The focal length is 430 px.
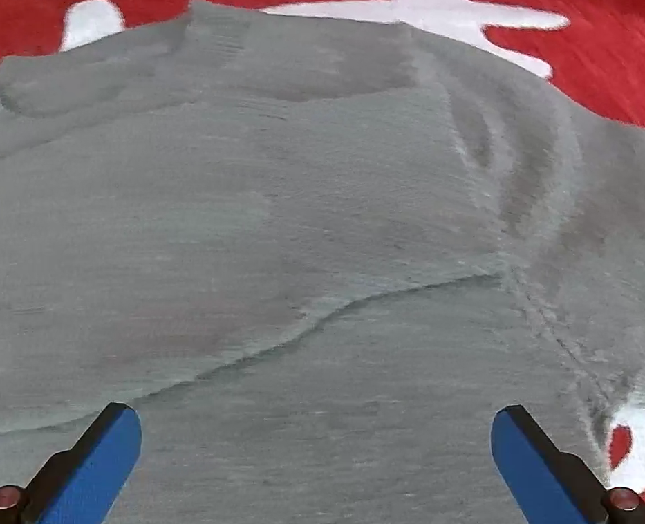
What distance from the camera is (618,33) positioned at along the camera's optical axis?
0.22m

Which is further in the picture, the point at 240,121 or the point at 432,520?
the point at 240,121

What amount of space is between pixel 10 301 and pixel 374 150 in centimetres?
17.0

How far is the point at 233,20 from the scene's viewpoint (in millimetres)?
182

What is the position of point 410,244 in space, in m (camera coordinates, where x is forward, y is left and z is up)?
(0.162, -0.034, 0.007)

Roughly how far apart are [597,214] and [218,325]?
0.570 feet

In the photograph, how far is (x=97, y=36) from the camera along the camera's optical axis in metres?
0.19

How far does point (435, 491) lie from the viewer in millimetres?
138

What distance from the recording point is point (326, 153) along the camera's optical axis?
17.1 cm

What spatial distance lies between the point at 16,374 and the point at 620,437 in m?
0.26

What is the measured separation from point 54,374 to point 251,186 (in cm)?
10.9

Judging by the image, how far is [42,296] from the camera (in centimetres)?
14.9

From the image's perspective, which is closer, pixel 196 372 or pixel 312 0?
pixel 196 372

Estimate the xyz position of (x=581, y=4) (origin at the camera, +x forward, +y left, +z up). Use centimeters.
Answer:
(21.7, -18.1, 18.2)

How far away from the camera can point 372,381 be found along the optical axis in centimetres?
14.8

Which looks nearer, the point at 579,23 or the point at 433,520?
the point at 433,520

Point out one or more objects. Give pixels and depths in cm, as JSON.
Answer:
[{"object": "grey fleece sweater", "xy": [242, 254], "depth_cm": 15.8}]

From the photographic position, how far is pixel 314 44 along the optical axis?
185mm
